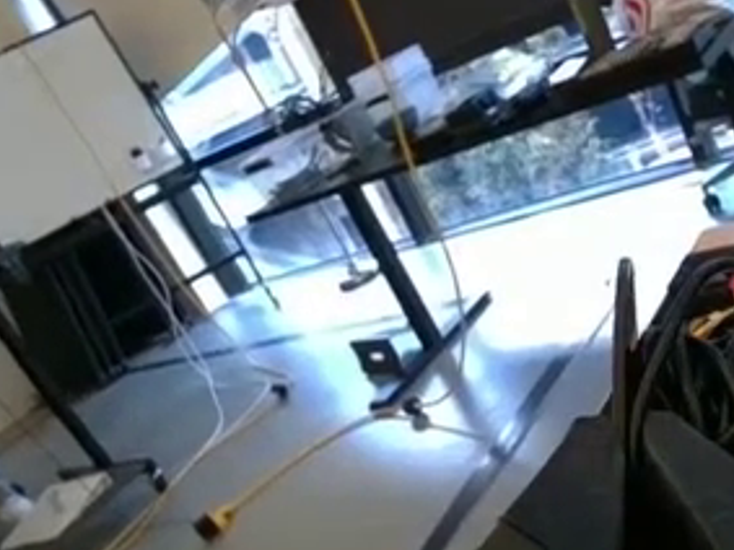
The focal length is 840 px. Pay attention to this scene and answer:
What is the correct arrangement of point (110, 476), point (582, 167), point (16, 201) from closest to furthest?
point (110, 476) < point (582, 167) < point (16, 201)

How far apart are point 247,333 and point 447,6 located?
1.991 metres

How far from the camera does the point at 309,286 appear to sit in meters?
4.459

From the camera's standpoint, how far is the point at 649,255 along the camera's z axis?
2.912 meters

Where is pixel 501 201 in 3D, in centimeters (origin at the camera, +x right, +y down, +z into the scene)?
(62.2, -33.7, 380.6)

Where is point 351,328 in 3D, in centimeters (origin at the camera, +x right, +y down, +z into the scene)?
(-5.3, 24.3, 388.9)

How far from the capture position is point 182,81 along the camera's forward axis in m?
4.147

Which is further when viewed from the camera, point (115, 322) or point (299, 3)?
point (115, 322)

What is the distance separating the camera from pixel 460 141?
85.87 inches

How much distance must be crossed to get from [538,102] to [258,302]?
286.1 centimetres

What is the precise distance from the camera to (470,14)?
3333mm

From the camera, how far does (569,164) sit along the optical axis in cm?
360.6

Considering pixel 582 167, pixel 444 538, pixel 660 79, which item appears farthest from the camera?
pixel 582 167

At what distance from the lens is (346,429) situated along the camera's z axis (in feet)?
9.684

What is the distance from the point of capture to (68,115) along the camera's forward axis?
159.11 inches

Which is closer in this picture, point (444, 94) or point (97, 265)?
point (444, 94)

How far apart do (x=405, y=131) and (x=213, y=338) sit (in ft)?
8.094

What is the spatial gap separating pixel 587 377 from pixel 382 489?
0.682m

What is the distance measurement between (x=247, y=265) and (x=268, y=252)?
152 millimetres

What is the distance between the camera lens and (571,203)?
371.1 centimetres

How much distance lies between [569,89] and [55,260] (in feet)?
9.880

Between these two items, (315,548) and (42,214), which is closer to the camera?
(315,548)

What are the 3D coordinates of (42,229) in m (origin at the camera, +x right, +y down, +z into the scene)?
(-1.379, -0.191, 4.015)
